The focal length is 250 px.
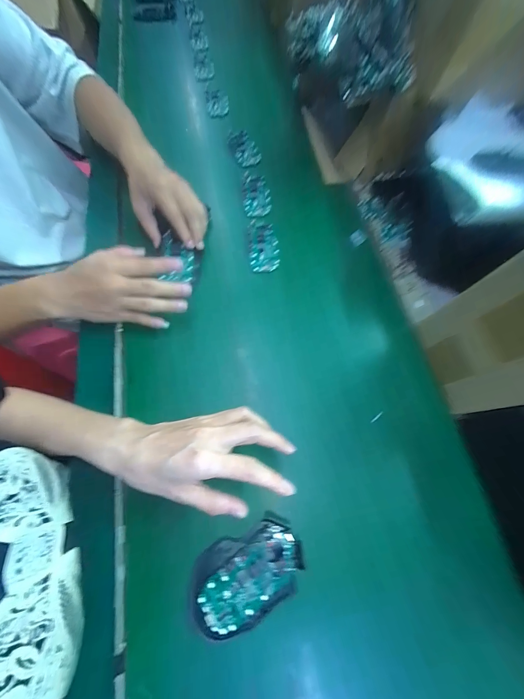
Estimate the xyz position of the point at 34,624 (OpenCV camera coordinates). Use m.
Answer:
(-0.154, 0.186, 0.168)

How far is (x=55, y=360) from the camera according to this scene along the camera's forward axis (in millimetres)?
638

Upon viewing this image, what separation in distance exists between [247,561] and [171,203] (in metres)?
0.420

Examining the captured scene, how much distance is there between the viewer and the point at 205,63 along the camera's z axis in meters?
0.540

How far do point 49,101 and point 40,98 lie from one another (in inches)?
0.57

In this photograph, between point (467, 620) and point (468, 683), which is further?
point (467, 620)

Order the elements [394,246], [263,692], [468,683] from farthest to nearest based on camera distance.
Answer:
1. [394,246]
2. [263,692]
3. [468,683]

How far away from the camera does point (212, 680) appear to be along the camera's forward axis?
0.866ft

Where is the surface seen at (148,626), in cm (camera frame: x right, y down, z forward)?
(-13.3, 32.6, 29.2)

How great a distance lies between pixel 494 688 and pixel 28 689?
36.0 centimetres

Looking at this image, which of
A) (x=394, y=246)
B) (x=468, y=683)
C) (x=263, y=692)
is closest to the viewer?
(x=468, y=683)

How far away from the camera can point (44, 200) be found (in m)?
0.437

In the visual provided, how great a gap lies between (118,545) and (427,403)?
44.1 cm

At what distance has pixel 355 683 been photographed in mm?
251

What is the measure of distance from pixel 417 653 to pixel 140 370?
0.623 meters

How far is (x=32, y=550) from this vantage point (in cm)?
18.7

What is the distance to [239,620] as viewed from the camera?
230 millimetres

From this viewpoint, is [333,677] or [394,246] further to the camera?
[394,246]

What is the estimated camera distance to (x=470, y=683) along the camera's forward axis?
225 mm

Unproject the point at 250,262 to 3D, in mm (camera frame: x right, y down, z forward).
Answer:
(-18, -136, 385)

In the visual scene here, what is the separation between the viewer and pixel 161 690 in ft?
0.842

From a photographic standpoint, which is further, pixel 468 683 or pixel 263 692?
pixel 263 692

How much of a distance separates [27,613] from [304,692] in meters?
0.276
